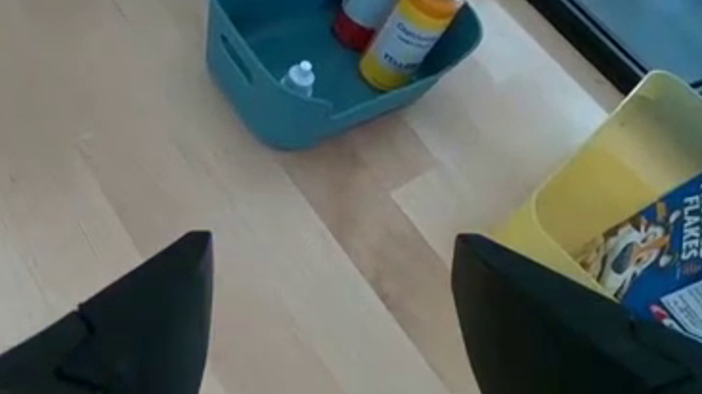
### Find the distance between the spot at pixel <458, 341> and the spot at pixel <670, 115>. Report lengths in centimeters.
About 21 centimeters, straight-line.

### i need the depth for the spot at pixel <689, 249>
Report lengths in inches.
It's roughly 11 inches from the lens.

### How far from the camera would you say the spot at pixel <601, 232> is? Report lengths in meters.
Around 0.41 meters.

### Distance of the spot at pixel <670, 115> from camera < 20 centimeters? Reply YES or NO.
NO

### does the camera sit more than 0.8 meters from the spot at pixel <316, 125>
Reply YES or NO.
NO

